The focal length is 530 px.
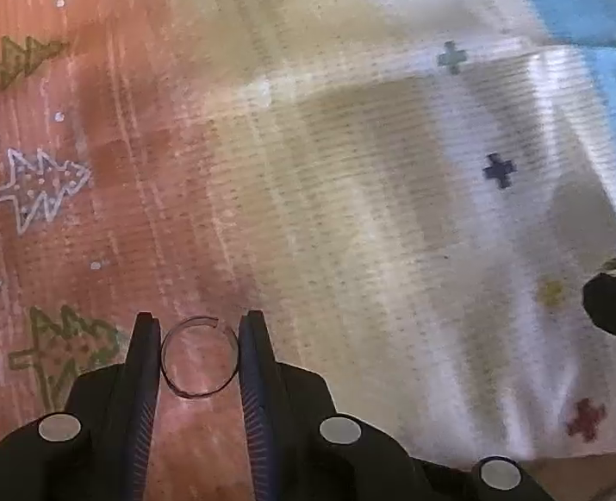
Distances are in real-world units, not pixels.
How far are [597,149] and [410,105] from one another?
4.15 inches

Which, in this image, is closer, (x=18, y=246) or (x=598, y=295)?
(x=598, y=295)

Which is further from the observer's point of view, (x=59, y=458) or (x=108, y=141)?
(x=108, y=141)

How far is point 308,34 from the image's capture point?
22.4 centimetres

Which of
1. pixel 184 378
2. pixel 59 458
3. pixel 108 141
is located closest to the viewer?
pixel 59 458

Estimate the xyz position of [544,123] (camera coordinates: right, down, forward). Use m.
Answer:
(0.116, -0.056, 0.231)

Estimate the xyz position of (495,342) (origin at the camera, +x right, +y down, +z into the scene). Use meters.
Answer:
(0.075, 0.037, 0.198)

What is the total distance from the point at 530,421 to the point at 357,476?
15.1 cm

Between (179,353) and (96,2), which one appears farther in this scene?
(96,2)

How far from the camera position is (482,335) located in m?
0.198

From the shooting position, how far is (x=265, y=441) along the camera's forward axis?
7.9cm

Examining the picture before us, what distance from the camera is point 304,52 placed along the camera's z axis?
22.0 cm

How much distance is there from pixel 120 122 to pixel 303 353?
11.5cm

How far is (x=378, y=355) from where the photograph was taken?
189mm

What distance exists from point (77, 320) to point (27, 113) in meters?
0.091

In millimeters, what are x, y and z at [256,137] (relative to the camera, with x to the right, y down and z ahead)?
(-20, -45, 206)

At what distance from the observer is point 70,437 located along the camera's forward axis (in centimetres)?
6.8

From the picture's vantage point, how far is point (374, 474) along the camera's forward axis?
7.0cm

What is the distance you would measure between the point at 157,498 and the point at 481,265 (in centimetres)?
14.8

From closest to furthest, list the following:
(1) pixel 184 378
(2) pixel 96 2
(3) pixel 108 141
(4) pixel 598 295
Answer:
(4) pixel 598 295, (1) pixel 184 378, (3) pixel 108 141, (2) pixel 96 2

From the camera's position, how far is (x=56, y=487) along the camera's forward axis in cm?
6.2

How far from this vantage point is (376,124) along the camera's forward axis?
0.710ft

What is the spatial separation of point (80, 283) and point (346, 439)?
132 mm
